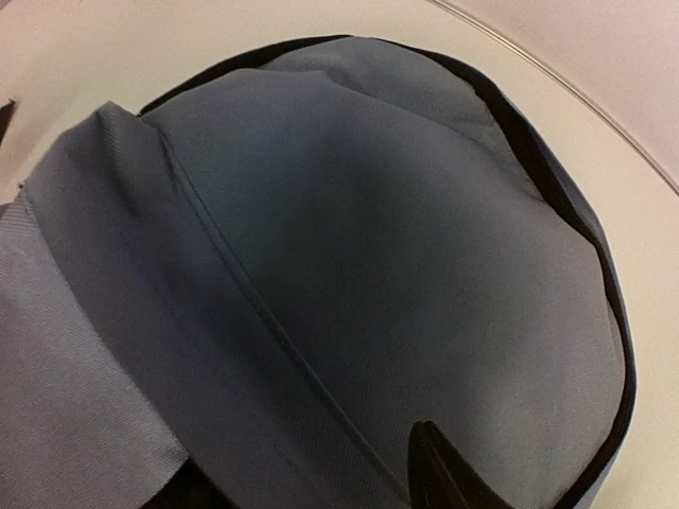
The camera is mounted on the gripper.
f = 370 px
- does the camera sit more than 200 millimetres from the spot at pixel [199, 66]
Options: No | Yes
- Yes
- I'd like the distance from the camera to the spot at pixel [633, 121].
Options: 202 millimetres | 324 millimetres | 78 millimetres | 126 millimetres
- 324 millimetres
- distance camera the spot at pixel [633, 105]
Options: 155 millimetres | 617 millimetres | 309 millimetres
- 309 millimetres
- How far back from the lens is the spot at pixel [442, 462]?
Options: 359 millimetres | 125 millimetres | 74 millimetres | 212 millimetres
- 74 millimetres
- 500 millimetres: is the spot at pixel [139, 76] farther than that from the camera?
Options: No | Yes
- No
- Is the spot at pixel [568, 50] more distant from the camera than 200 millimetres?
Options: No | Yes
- Yes
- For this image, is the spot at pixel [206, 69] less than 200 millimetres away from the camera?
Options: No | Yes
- No
